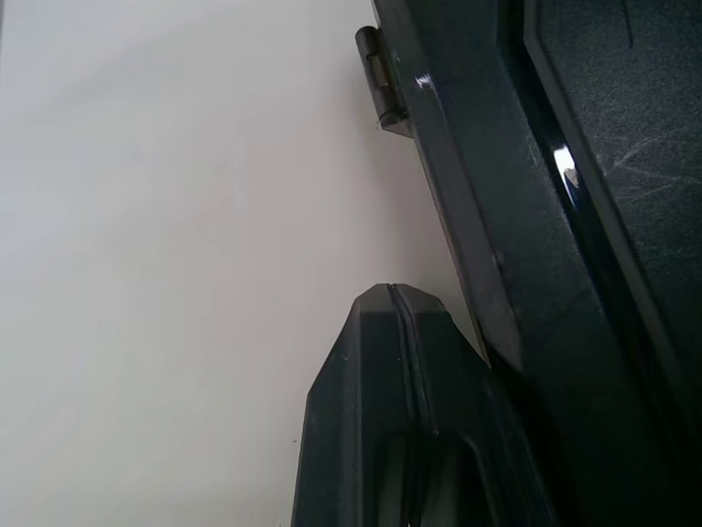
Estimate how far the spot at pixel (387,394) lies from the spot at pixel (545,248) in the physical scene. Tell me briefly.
approx 3.2 centimeters
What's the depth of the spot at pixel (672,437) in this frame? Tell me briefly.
Around 5.8 centimeters.
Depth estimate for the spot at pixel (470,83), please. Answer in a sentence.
The camera is 7.3 centimeters from the spot at pixel (470,83).
